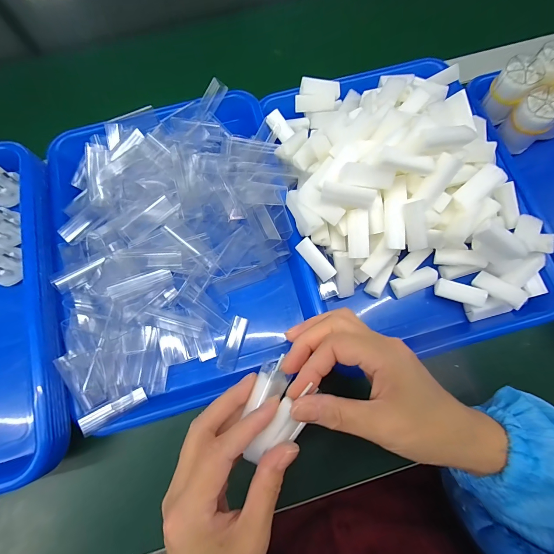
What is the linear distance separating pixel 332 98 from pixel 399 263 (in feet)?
0.67

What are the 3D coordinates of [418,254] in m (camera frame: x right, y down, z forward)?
(0.148, -0.023, 0.305)

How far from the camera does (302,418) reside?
195 mm

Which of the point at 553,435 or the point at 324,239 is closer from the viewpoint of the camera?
the point at 553,435

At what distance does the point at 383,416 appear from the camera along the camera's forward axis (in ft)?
0.62

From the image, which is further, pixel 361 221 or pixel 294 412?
pixel 361 221

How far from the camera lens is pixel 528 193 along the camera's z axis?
0.31m

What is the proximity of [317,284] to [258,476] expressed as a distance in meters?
0.17

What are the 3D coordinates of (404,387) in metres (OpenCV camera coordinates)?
(0.083, 0.072, 0.188)

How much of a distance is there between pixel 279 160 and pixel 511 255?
238 mm

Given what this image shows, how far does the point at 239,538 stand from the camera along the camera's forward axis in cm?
17.7

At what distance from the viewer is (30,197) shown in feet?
1.01

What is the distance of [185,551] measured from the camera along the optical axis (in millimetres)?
165

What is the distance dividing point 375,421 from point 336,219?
17.0cm

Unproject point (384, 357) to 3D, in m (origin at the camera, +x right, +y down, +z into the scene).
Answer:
(0.071, 0.053, 0.192)

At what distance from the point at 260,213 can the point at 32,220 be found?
0.23m

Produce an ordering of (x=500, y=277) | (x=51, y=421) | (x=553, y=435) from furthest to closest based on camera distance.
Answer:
(x=500, y=277), (x=51, y=421), (x=553, y=435)

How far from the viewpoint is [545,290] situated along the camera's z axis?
29.2cm

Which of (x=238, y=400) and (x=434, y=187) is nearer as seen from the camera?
(x=238, y=400)

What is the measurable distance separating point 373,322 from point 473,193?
6.04 inches

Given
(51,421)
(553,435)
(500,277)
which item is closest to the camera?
(553,435)

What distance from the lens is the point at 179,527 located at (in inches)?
6.50

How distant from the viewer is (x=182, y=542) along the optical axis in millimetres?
164
